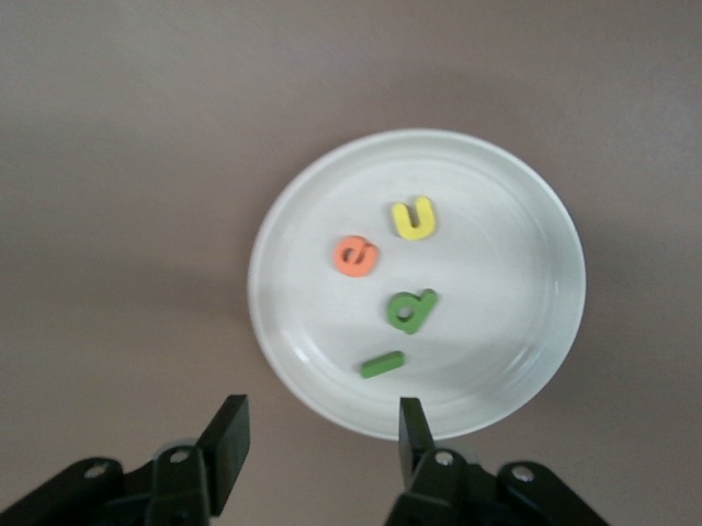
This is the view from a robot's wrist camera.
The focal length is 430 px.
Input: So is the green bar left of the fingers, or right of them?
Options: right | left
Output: right
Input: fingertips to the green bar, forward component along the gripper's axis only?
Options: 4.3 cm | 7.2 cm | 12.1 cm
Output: 12.1 cm
